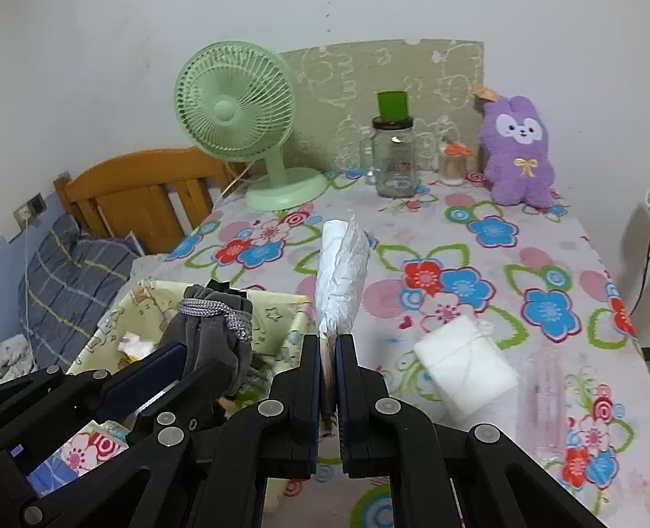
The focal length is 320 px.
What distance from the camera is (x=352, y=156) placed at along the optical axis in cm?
67.0

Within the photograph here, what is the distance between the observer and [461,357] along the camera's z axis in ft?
0.836

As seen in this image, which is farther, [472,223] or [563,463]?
[472,223]

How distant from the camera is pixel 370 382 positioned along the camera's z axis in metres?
0.092

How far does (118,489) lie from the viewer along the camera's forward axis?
1.74 inches

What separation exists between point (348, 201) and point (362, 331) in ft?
0.990

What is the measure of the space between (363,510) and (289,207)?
0.501 m

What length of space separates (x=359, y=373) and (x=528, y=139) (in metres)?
0.546

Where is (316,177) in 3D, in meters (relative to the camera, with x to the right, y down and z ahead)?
(-0.018, -0.174, 0.625)

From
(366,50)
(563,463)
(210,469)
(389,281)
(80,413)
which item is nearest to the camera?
(210,469)

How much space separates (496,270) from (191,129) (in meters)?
0.521

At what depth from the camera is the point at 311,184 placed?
608 millimetres

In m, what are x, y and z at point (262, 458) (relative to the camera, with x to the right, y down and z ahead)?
(-0.015, 0.046, 0.064)

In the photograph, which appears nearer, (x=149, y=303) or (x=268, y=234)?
(x=149, y=303)

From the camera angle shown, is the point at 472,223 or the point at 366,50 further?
the point at 366,50

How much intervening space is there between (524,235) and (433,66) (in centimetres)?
36.1

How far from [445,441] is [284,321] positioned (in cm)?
19.9

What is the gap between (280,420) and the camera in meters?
0.074

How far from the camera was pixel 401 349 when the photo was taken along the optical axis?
0.302m

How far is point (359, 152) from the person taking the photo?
2.163 feet

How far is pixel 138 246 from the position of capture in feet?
3.145

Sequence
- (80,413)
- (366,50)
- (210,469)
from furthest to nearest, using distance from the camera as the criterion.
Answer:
(366,50), (80,413), (210,469)

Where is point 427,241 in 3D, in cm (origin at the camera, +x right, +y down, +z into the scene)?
(14.5, -3.2, 43.5)
